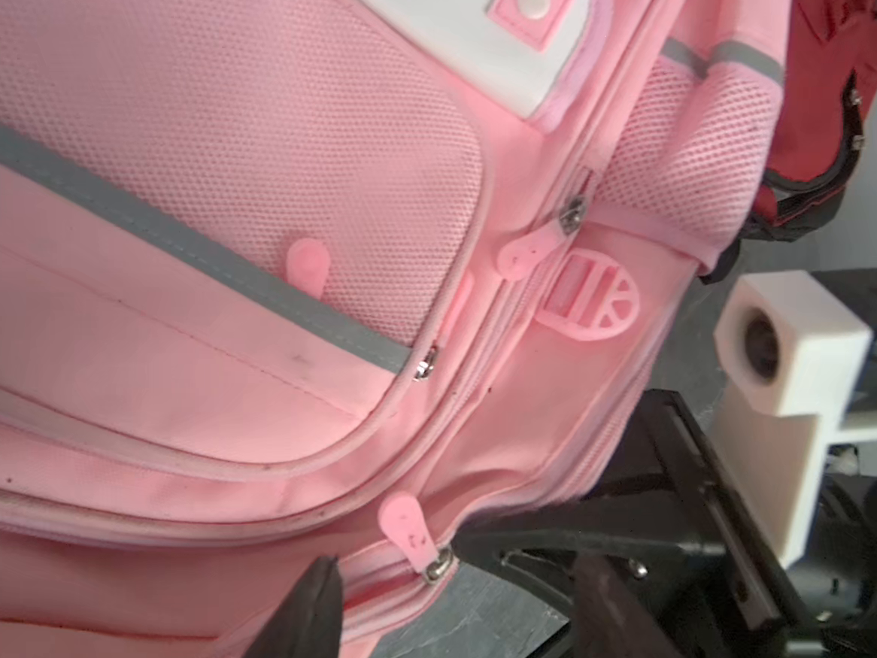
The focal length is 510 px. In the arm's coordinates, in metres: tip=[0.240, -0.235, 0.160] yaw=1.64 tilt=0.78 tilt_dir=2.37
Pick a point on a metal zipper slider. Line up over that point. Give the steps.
Metal zipper slider: at (522, 256)
Where the gripper would land: (305, 467)
Offset right in the picture: about 0.067 m
Offset up in the picture: about 0.064 m
Picture right, in the arm's axes = (cos(yaw), sin(yaw)) = (cos(1.64), sin(1.64)) = (-0.069, 0.998)
Picture up, in the arm's axes = (-sin(yaw), cos(yaw)) = (-0.998, -0.069)
Move = offset right * picture right + offset up * picture up = 0.067 * (-0.069, 0.998) + 0.064 * (-0.998, -0.069) = (-0.068, 0.062) m
New position = tip + move = (0.240, -0.235) + (-0.068, 0.062) = (0.172, -0.173) m
Length of the move = sqrt((-0.068)^2 + 0.062^2) = 0.092 m
Already lined up (within 0.02 m)? 0.092 >= 0.02, so no
